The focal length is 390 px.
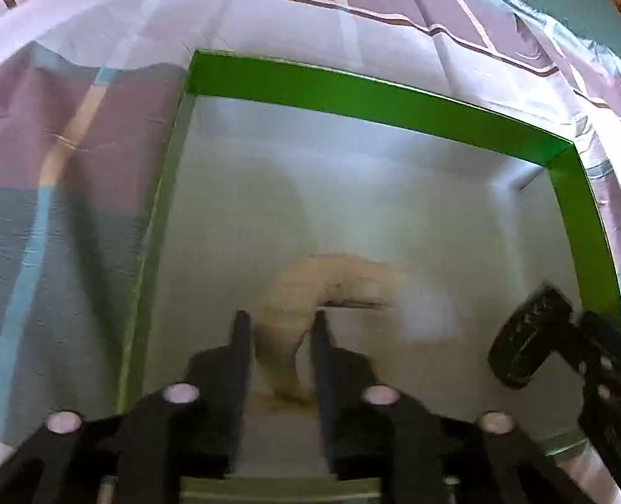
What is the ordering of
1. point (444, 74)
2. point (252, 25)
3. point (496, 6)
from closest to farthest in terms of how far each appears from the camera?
point (252, 25), point (444, 74), point (496, 6)

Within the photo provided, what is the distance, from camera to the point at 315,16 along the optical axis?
0.33 meters

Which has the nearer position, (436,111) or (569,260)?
(436,111)

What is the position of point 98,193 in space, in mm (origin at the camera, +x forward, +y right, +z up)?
(209, -130, 35)

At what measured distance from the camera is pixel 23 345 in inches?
6.51

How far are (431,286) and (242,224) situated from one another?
12.5cm

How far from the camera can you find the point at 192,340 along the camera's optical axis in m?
0.19

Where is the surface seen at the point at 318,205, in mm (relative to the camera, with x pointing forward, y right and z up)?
(242, 5, 30)

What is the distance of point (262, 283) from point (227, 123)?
0.10m

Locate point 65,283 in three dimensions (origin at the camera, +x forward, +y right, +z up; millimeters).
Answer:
(184, -136, -20)

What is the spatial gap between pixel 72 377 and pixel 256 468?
10.7cm

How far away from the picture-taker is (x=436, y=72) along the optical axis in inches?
13.22

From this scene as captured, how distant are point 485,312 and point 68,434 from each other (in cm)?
24.9

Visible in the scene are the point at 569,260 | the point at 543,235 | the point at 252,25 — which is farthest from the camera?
the point at 252,25

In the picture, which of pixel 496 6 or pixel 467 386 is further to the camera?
pixel 496 6

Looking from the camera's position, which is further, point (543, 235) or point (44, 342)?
point (543, 235)

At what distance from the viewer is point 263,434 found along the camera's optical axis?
0.599 feet

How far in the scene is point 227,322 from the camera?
0.656ft

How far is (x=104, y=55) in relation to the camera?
0.25 metres

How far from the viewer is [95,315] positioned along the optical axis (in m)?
0.18

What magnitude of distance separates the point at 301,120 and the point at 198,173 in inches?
2.83

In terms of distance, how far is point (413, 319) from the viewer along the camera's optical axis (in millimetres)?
230

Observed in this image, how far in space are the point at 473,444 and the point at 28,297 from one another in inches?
8.72
